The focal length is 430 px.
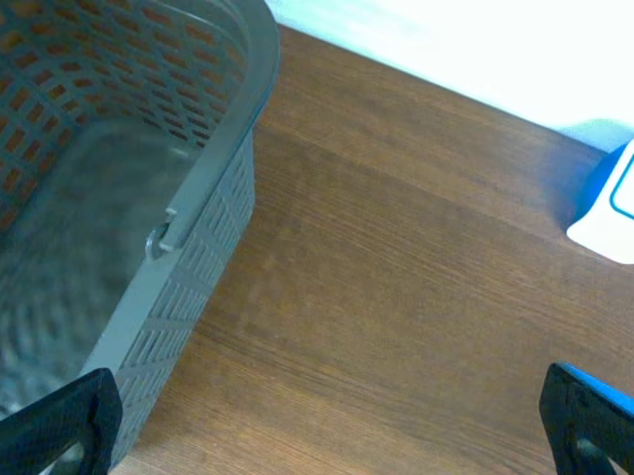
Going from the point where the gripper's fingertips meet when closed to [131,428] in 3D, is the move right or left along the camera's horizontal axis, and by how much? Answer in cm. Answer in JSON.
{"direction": "left", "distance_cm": 17.3}

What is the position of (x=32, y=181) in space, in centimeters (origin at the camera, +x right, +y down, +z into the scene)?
(-32.1, -6.3, 49.3)

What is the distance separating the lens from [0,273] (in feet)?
1.589

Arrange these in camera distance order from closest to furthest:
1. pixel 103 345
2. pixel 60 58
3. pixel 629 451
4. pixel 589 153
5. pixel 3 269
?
pixel 629 451 → pixel 103 345 → pixel 60 58 → pixel 3 269 → pixel 589 153

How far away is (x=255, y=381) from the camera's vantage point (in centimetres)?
48.1

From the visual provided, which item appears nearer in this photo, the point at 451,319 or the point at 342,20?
the point at 451,319

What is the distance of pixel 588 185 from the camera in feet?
1.762

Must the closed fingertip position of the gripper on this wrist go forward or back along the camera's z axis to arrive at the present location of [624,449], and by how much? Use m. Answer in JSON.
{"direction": "back", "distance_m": 0.030}

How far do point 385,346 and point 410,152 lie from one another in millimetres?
248

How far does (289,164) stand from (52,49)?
0.891 feet

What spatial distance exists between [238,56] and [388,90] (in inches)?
12.20

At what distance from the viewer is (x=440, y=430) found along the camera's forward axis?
1.530 feet

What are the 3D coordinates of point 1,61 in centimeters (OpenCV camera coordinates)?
(-28.3, -15.8, 39.3)

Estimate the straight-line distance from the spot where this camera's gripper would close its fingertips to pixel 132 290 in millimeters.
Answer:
172

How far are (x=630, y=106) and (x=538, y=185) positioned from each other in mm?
131

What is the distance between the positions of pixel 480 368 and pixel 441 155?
0.883ft

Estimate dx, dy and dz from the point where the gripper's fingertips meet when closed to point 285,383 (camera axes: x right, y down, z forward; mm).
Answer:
(-37, 129, 385)

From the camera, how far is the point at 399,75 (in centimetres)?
58.5

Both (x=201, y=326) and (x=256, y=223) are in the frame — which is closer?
(x=201, y=326)

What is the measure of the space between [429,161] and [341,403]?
1.038 feet

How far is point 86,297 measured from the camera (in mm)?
480

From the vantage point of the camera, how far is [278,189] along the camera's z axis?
1.777 feet

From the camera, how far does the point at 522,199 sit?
1.762 ft

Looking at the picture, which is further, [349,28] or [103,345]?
[349,28]

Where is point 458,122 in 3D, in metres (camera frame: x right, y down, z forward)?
(0.190, -0.154, 0.566)

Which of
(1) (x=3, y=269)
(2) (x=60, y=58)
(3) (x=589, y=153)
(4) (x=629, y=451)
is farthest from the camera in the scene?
(3) (x=589, y=153)

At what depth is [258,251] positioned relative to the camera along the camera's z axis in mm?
521
